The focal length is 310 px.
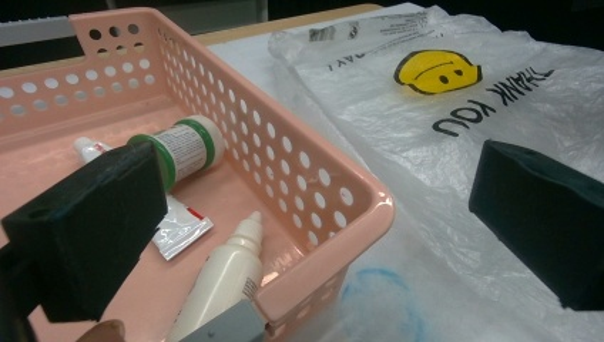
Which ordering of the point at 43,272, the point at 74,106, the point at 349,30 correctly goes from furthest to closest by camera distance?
1. the point at 349,30
2. the point at 74,106
3. the point at 43,272

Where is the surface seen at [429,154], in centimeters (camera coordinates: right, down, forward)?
(11.1, -1.5, 27.0)

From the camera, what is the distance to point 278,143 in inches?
6.65

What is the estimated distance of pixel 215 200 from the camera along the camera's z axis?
21.9 cm

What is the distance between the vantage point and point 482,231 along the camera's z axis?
21.3cm

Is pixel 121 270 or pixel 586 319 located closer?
pixel 121 270

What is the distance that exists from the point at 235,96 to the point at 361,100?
0.170 m

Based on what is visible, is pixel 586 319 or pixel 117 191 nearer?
pixel 117 191

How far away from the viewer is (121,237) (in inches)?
2.63

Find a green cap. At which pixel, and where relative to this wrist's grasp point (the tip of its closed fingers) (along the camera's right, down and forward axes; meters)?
[187,147], offset (-0.080, -0.011, 0.094)

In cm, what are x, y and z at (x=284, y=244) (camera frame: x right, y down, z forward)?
(-1.2, 4.6, 19.6)

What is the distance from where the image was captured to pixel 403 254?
0.197 meters

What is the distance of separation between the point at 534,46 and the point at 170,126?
48.2 centimetres

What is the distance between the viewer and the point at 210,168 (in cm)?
24.0

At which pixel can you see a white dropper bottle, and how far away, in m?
(224, 278), 0.148 m

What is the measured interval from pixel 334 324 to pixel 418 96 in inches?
10.10

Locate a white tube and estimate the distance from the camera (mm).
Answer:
[174,228], 191 mm

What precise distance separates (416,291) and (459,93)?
0.247 m

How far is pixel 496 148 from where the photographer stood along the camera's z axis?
0.073m

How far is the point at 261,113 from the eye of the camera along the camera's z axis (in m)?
0.172
